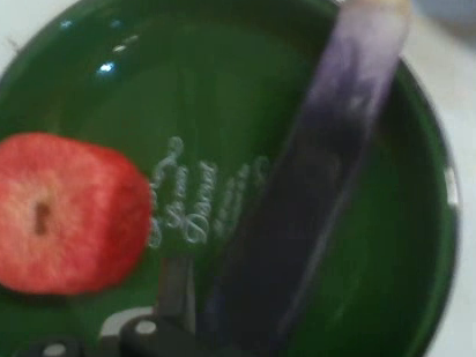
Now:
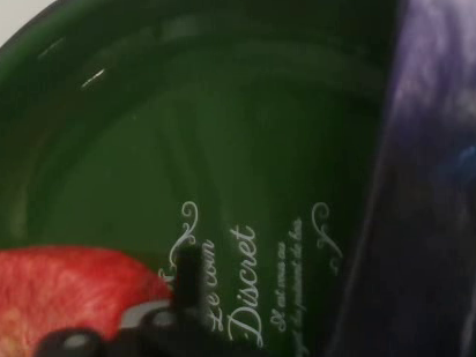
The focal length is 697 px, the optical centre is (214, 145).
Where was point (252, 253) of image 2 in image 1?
[212, 180]
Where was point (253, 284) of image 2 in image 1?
[208, 201]
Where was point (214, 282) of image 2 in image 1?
[182, 194]
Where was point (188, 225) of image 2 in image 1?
[172, 152]
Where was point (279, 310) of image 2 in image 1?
[221, 221]
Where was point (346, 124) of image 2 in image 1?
[292, 107]
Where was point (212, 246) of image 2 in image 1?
[185, 169]
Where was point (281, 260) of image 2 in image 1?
[229, 189]
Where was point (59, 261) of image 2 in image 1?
[85, 147]
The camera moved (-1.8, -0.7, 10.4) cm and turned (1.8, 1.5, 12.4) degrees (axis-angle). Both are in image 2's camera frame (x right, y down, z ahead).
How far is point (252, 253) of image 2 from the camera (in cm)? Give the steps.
Match in image 1: (212, 180)
Lens distortion: small
Without the rotation = (212, 180) rotated by (-1.8, -1.5, -12.4) degrees = (204, 203)
Disparity in y = 203 - 253 = -50 px
Pixels from centre = 203 - 145 = 58 px
Depth = (focal length * move down - pixels from centre * move ahead) / disparity = (697 * (-0.7) - 58 * 10.4) / (-50) = (-487.9 - 603.2) / (-50) = -1091.1 / (-50) = 21.8 cm
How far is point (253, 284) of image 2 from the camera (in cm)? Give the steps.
Match in image 1: (208, 201)
Lens distortion: small
Without the rotation = (208, 201) rotated by (-1.8, -1.5, -12.4) degrees = (204, 225)
Disparity in y = 225 - 284 = -59 px
Pixels from centre = 225 - 145 = 80 px
Depth = (focal length * move down - pixels from centre * move ahead) / disparity = (697 * (-0.7) - 80 * 10.4) / (-59) = (-487.9 - 832) / (-59) = -1319.9 / (-59) = 22.4 cm
